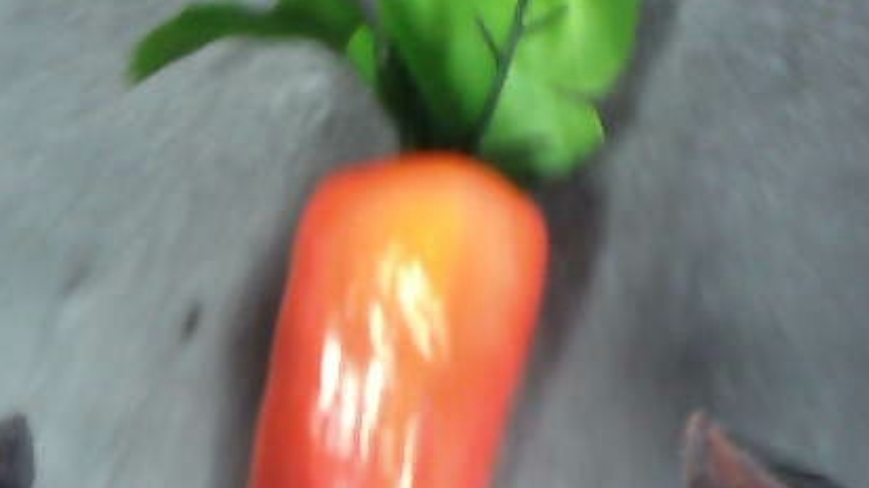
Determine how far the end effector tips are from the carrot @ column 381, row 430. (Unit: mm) 3
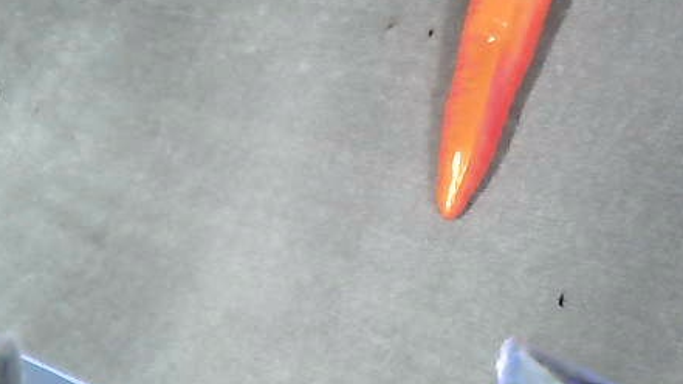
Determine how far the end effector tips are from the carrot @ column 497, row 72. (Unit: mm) 259
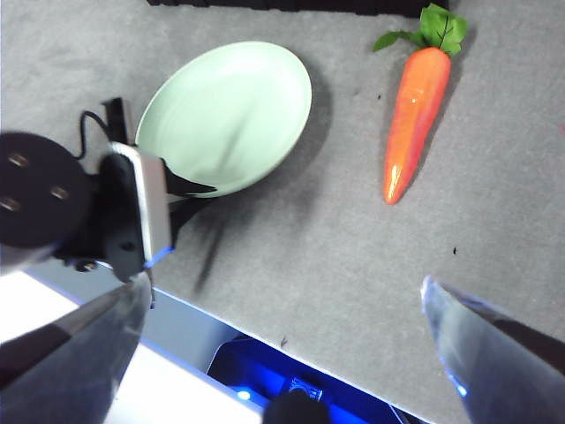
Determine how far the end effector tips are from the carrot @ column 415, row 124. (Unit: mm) 253
